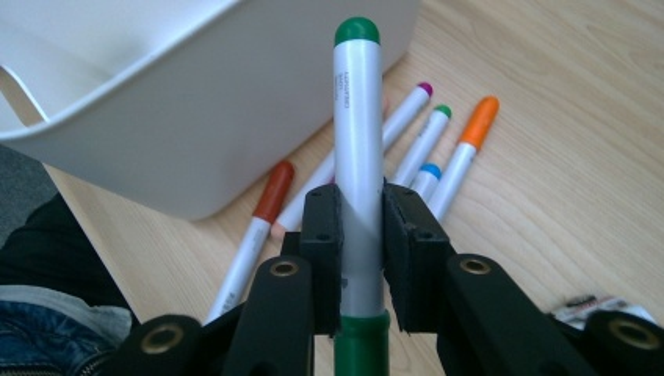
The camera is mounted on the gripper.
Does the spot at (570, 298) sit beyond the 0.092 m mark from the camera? Yep.
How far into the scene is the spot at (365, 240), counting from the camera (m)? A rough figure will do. 0.09
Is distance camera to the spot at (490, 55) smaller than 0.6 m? Yep.
